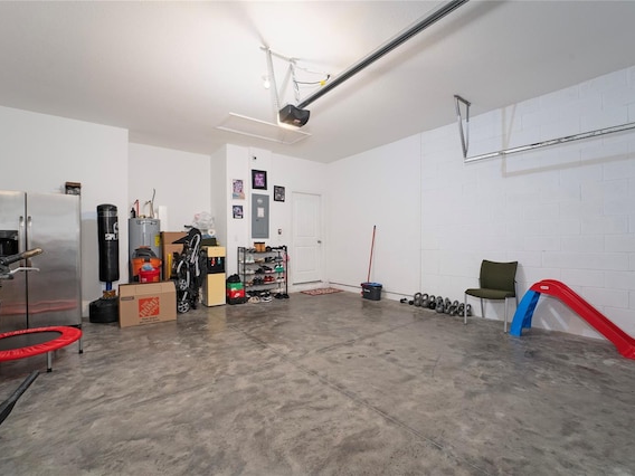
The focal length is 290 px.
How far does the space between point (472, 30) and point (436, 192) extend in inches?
110

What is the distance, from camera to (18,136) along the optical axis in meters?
4.26

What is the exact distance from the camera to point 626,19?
257 centimetres

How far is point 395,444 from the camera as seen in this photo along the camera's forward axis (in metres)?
1.76

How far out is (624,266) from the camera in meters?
3.35

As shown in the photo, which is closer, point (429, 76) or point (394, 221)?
point (429, 76)

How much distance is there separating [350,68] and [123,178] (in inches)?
166

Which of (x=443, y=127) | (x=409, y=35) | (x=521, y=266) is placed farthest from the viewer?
(x=443, y=127)

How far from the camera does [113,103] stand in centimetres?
406

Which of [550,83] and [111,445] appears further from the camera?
[550,83]

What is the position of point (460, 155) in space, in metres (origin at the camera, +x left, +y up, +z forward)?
(-2.35, 1.36, 4.83)

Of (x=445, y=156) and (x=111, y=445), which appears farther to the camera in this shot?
(x=445, y=156)

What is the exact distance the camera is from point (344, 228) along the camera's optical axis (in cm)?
696

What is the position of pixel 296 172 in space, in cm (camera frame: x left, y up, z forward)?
(49, 154, 691)

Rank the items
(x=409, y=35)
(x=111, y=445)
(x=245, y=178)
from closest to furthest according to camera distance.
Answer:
(x=111, y=445) → (x=409, y=35) → (x=245, y=178)

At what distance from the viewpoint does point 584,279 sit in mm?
3611

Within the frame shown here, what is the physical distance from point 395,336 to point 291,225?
3887 millimetres

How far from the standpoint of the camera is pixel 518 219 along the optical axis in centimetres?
419

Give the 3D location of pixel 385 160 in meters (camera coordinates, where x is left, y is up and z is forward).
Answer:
(-1.39, 1.60, 6.03)

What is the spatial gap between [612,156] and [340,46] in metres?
3.43

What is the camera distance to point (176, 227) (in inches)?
241

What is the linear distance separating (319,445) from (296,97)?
11.4ft

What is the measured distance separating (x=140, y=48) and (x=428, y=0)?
2.73m
